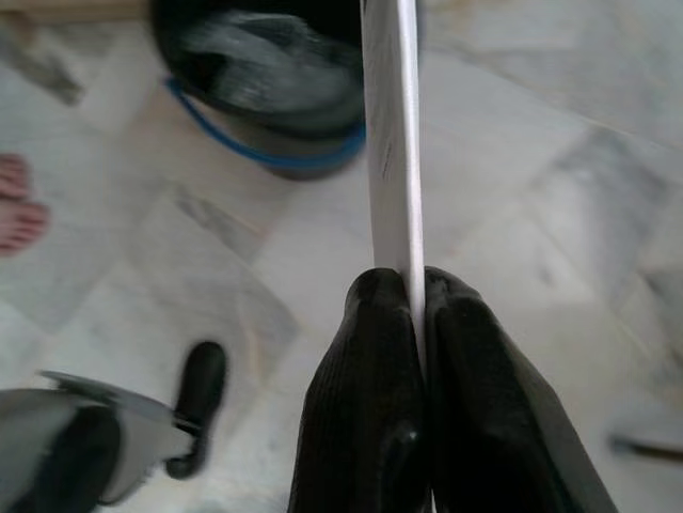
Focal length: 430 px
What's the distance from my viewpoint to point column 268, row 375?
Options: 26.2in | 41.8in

26.2in

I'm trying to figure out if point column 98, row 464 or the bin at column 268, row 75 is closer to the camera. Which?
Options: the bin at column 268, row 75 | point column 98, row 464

point column 98, row 464

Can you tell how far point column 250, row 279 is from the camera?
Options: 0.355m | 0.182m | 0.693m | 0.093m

0.693m

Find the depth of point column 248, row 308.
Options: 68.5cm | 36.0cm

68.5cm

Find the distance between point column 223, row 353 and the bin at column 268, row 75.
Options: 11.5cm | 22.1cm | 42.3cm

42.3cm

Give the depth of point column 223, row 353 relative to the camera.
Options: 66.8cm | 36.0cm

66.8cm

